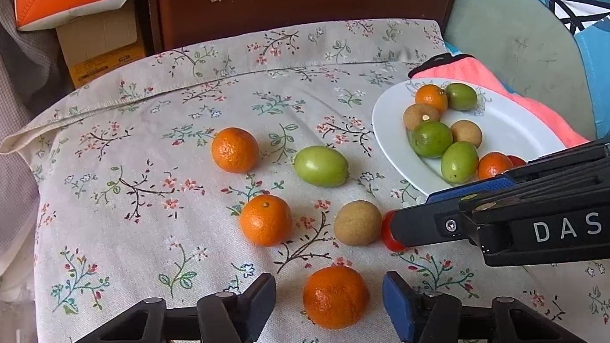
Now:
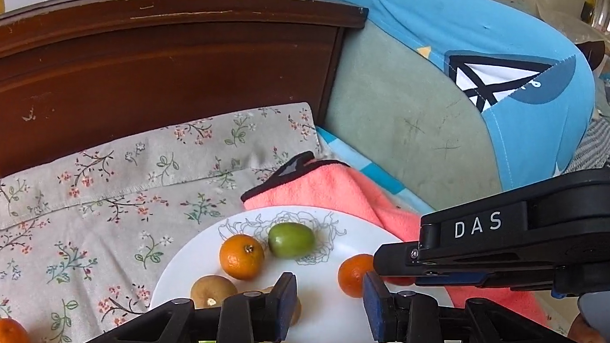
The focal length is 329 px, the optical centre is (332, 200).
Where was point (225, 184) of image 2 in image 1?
[387, 67]
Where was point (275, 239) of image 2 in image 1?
[452, 92]
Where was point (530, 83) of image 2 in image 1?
[607, 17]
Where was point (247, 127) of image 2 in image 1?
[396, 30]
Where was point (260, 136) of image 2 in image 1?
[405, 39]
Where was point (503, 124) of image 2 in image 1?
[590, 44]
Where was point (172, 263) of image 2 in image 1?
[380, 100]
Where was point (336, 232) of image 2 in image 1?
[485, 99]
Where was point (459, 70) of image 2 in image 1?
[556, 4]
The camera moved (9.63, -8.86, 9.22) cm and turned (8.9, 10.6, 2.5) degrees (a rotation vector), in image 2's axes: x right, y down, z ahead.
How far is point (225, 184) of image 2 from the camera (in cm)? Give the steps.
In image 1: (387, 67)
Lens distortion: too large to triangulate
Estimated depth ≈ 31.6 cm
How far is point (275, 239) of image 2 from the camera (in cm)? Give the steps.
In image 1: (452, 92)
Lens distortion: too large to triangulate
Estimated depth ≈ 22.7 cm
